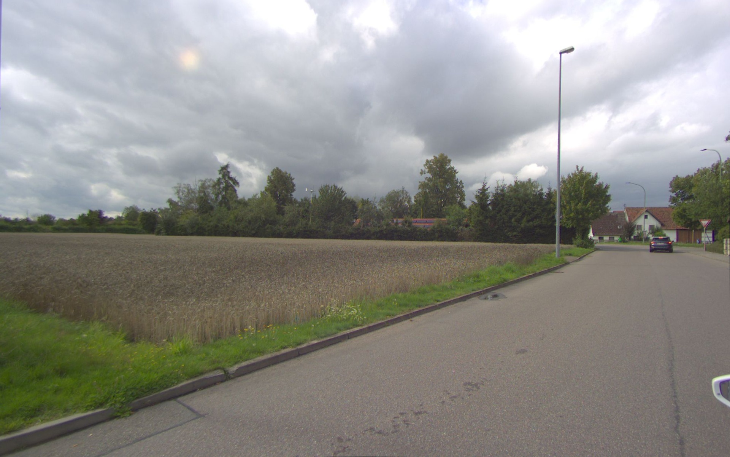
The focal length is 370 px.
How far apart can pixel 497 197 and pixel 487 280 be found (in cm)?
4407

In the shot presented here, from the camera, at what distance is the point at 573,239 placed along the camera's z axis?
44.6 metres

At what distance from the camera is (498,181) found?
2087 inches

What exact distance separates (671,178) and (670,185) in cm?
101

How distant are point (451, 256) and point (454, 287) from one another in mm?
5715

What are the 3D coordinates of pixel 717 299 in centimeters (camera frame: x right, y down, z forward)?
(851, 159, 911)

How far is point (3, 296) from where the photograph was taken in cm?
729

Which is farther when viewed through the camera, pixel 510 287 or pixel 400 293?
pixel 510 287

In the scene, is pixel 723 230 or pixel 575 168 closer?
pixel 723 230

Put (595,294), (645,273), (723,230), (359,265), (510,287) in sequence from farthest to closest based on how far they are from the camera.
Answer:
(723,230), (645,273), (359,265), (510,287), (595,294)

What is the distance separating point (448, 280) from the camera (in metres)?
10.7

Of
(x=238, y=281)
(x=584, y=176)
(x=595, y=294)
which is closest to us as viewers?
(x=238, y=281)

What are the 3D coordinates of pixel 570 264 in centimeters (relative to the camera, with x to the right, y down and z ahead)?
(1052, 167, 1947)

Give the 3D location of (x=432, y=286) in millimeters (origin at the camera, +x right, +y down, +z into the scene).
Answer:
(1684, 1379, 9744)

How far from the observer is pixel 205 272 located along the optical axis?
9213 mm

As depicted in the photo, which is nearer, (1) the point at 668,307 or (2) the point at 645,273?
(1) the point at 668,307

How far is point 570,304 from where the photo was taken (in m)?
8.22

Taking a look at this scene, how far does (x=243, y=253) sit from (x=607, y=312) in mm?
11517

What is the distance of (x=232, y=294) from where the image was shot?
290 inches

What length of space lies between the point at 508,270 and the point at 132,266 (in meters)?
12.0

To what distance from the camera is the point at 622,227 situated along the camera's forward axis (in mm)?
73507

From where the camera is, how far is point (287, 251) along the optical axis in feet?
50.6

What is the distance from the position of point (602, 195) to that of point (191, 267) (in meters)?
48.4
